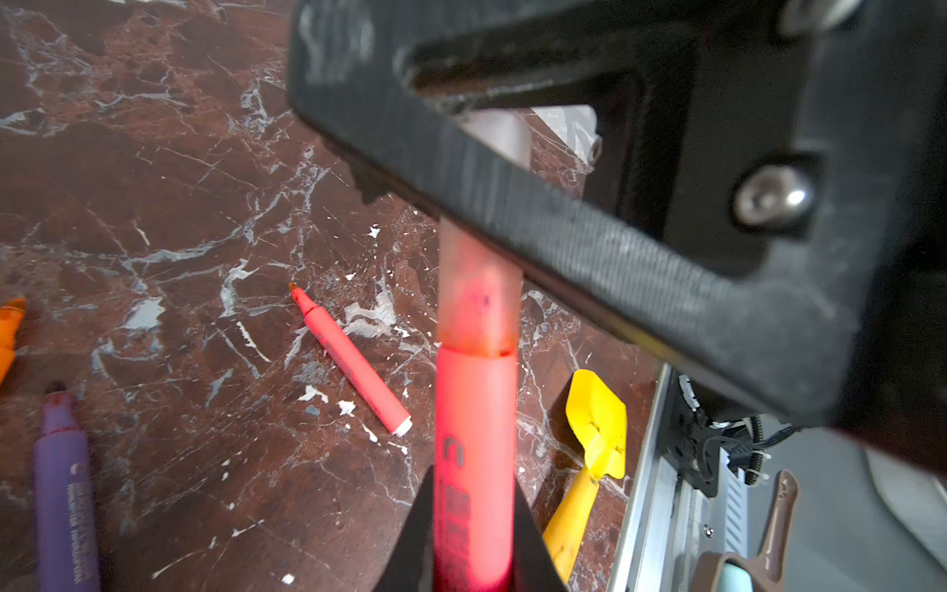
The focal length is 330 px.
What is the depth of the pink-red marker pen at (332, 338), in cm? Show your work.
True span ≈ 12.4 cm
Edges: (290, 284), (406, 432)
Span in pixels = √((406 − 290)² + (432 − 284)²) = 188 px
Distance from the camera = focal length × true span / span in pixels = 330 × 12.4 / 188 = 21.8 cm
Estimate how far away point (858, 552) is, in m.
0.392
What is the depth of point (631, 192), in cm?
6.8
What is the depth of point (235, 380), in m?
0.198
